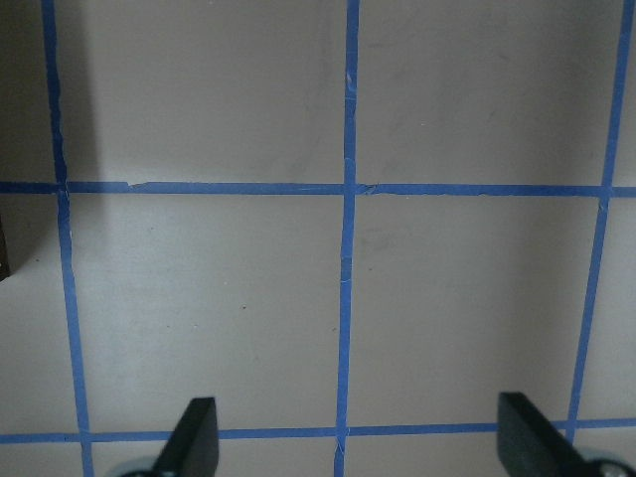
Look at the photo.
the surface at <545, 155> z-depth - 432 mm
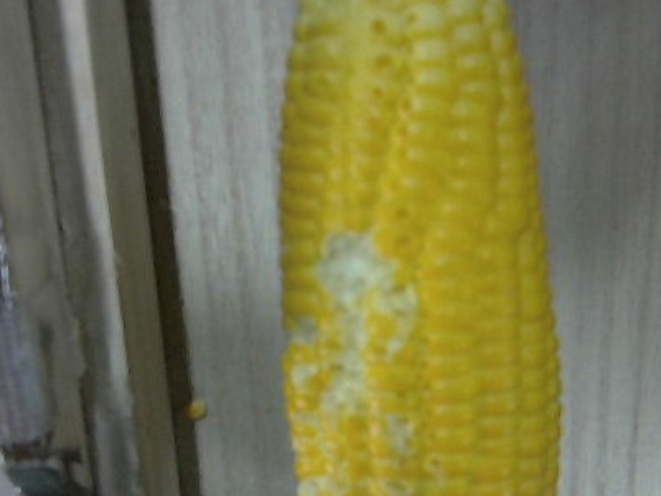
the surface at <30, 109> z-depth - 124 mm
